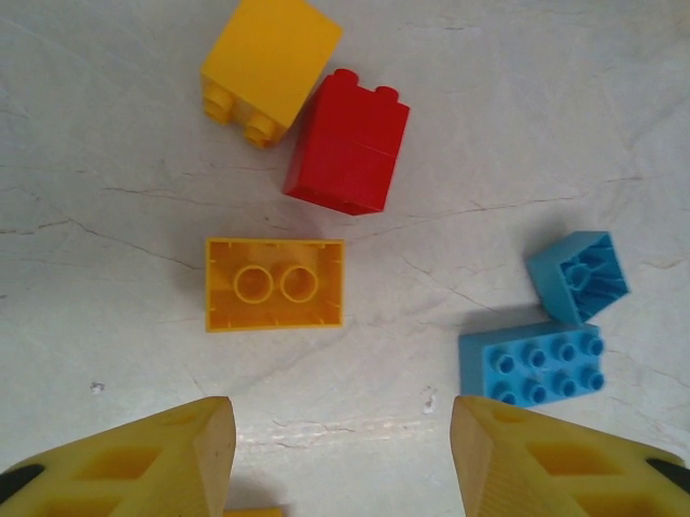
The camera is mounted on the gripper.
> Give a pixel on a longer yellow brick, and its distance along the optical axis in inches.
(275,282), 6 inches
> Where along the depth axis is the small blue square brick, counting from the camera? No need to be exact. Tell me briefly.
The camera is separated from the small blue square brick by 8 inches.
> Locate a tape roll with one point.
I'd need a view that shows the tape roll, and this one doesn't.
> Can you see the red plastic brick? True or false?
True
